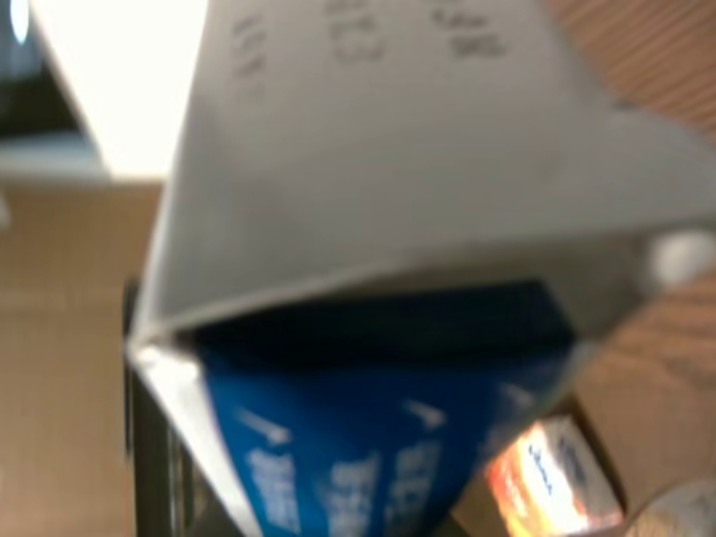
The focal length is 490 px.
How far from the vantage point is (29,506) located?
2.028 ft

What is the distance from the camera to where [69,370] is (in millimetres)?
702

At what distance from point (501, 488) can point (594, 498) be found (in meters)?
0.06

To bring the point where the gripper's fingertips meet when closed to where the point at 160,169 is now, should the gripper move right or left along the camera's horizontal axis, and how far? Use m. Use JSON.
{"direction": "left", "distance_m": 0.368}

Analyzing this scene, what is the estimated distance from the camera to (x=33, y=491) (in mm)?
628

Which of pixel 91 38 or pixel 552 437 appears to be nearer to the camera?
pixel 552 437

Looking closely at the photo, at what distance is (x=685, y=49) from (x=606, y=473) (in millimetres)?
210

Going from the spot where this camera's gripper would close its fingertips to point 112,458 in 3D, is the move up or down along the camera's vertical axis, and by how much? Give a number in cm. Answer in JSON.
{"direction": "down", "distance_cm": 24.4}

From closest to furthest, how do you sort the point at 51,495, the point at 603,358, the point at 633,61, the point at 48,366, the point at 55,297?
1. the point at 633,61
2. the point at 603,358
3. the point at 51,495
4. the point at 48,366
5. the point at 55,297

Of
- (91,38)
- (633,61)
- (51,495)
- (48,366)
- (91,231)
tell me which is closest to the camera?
(633,61)

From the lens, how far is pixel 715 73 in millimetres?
211

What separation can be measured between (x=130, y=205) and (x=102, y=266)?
0.12 metres

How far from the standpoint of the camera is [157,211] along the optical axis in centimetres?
86.8

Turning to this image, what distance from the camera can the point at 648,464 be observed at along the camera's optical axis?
24.7cm

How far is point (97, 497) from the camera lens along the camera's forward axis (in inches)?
25.36

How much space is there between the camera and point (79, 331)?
732 mm

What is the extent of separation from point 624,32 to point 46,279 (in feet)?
2.80

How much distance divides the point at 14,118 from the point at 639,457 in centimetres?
95.6

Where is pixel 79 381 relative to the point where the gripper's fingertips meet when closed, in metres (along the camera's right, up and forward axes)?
(-0.417, -0.139, 0.607)

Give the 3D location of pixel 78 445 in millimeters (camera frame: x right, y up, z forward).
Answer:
(-408, -258, 666)

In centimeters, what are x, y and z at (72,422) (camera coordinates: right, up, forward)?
(-42.3, -22.9, 67.6)

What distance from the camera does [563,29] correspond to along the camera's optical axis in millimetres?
285

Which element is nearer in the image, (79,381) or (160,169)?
(79,381)

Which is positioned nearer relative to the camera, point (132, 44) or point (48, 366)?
point (132, 44)

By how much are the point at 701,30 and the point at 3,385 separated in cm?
84.8

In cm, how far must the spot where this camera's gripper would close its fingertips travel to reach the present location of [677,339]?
20.4

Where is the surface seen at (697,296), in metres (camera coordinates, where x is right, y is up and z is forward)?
(0.145, -0.012, 0.222)
